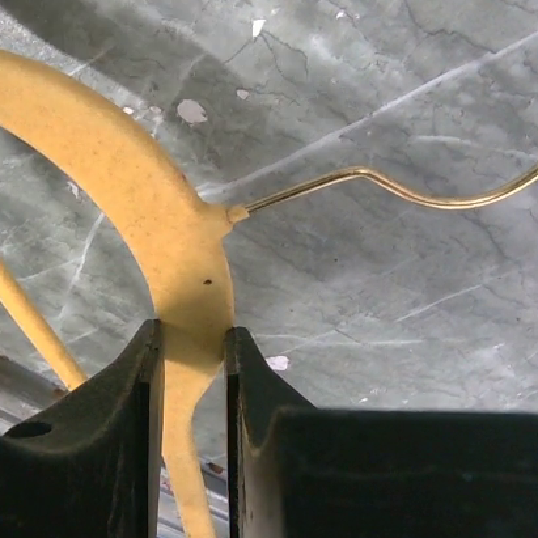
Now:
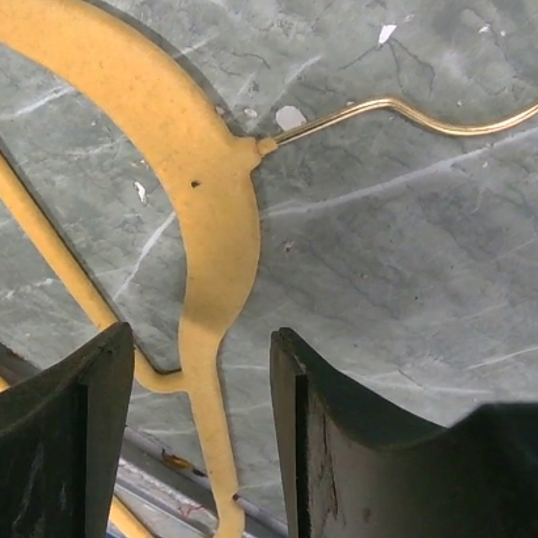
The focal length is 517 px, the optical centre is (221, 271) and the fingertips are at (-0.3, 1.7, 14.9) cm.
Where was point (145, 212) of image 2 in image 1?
[81, 208]
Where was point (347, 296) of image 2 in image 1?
[274, 265]
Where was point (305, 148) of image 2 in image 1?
[209, 136]
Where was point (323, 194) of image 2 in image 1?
[233, 175]
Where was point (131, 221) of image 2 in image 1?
[71, 218]
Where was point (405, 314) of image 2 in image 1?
[329, 276]
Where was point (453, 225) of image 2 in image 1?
[353, 190]
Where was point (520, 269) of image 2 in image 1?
[422, 223]
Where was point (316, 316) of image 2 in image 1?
[250, 286]
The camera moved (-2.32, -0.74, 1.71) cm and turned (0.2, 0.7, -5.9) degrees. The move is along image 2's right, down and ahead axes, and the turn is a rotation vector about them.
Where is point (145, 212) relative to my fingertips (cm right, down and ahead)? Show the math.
In image 1: (81, 208)
Lens distortion: small
Corrected for the turn = (81, 208) rotated by (-0.2, -0.7, 5.9) degrees = (81, 195)
Disparity in x = 81 - 145 = -64 px
Pixels from centre = 81 - 221 = -140 px
Depth = (focal length × move right - pixels from centre × move ahead) / disparity = (517 × (-2.32) - (-140) × 1.71) / (-64) = (-1199.44 - (-239.4)) / (-64) = -960.04 / (-64) = 15.0 cm
Right of the camera = (x - centre x) × depth / focal length = (145 - 221) × 15.0 / 517 = -2.2 cm
Down from the camera = (y - centre y) × depth / focal length = (212 - 271) × 15.0 / 517 = -1.7 cm
Offset = (right, down, depth) - fingertips = (-2.2, -1.7, 15.0) - (-0.3, 1.7, 14.9) = (-1.9, -3.4, 0.1) cm
Would closing now pinch that exact spot? no
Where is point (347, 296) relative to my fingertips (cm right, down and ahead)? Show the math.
In image 1: (274, 265)
Lens distortion: small
Corrected for the turn = (274, 265) rotated by (-0.2, -0.7, 5.9) degrees = (268, 272)
Disparity in x = 268 - 347 = -79 px
Pixels from centre = 268 - 221 = 47 px
Depth = (focal length × move right - pixels from centre × move ahead) / disparity = (517 × (-2.32) - 47 × 1.71) / (-79) = (-1199.44 - 80.37) / (-79) = -1279.81 / (-79) = 16.2 cm
Right of the camera = (x - centre x) × depth / focal length = (347 - 221) × 16.2 / 517 = 3.9 cm
Down from the camera = (y - centre y) × depth / focal length = (296 - 271) × 16.2 / 517 = 0.8 cm
Offset = (right, down, depth) - fingertips = (3.9, 0.8, 16.2) - (-0.3, 1.7, 14.9) = (4.2, -0.9, 1.3) cm
Would closing now pinch that exact spot? maybe
